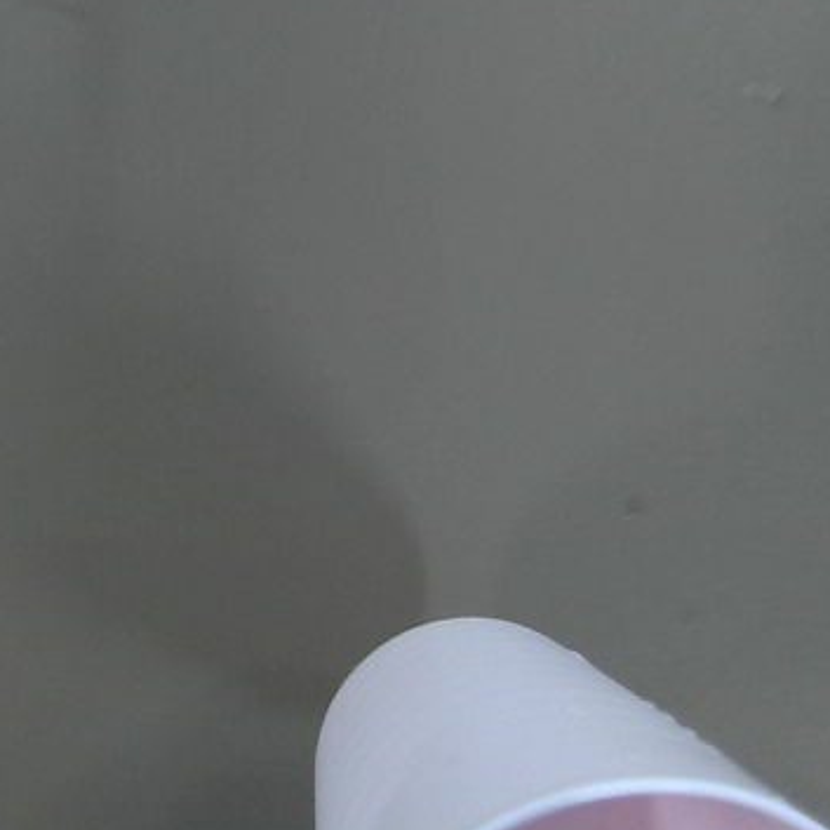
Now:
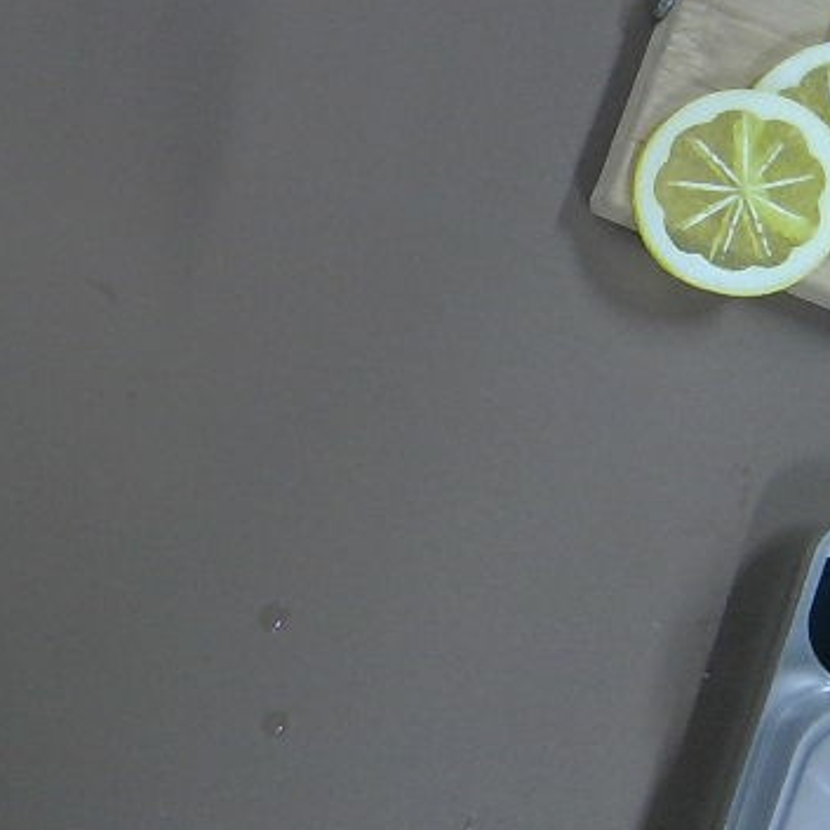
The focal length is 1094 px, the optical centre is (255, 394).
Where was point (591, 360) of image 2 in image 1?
out of view
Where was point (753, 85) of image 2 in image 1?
out of view
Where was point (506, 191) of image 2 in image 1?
out of view
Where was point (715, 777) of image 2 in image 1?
out of view
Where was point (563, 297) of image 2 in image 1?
out of view
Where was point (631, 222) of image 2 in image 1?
out of view
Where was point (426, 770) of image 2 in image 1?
out of view
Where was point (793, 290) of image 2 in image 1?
out of view
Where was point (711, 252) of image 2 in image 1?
out of view
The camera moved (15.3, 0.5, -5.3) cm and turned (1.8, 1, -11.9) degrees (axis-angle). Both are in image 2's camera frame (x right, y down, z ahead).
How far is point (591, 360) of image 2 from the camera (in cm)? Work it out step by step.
Same point in image 1: out of view, so can't triangulate
Depth by eye ≈ 33.3 cm
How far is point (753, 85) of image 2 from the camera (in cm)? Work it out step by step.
Same point in image 1: out of view, so can't triangulate
Depth by eye ≈ 31.5 cm
